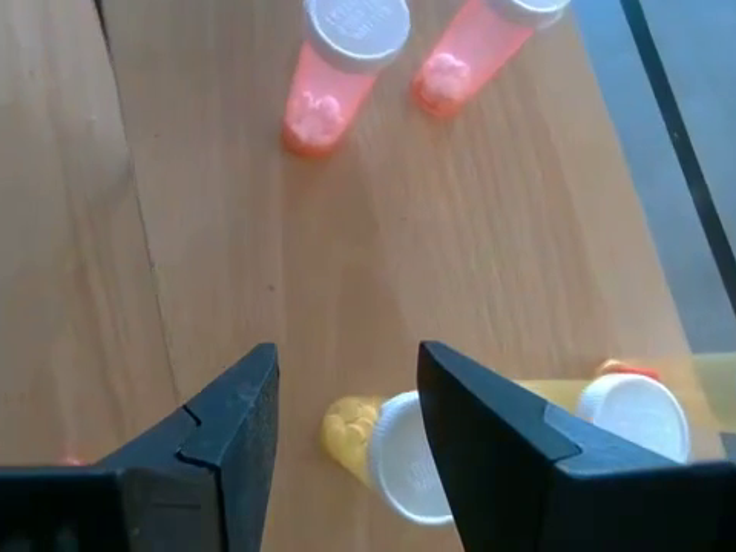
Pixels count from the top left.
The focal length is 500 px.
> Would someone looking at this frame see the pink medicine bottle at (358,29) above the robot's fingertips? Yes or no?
yes
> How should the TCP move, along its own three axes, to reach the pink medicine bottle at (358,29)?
right by 2 millimeters / up by 70 millimeters / forward by 41 millimeters
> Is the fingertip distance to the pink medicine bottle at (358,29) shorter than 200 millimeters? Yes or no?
yes
